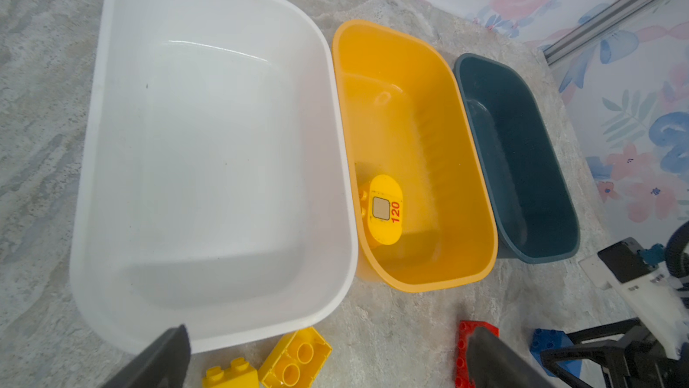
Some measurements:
Suppose the yellow lego located at column 231, row 386 gets bumped rightward in the photo. Does that move it toward the centre?
=> Yes.
Say someone nudges the white tub located at column 214, row 241 straight toward the middle of the picture. Would it slide left or right?
=> Right.
To keep the part of the white tub located at column 214, row 241 in view, which half of the photo should you cover, the left or right?
=> Right.
Going to the yellow lego located at column 231, row 386 and then back again, does the gripper move leftward first, in the camera's view?
=> Yes.
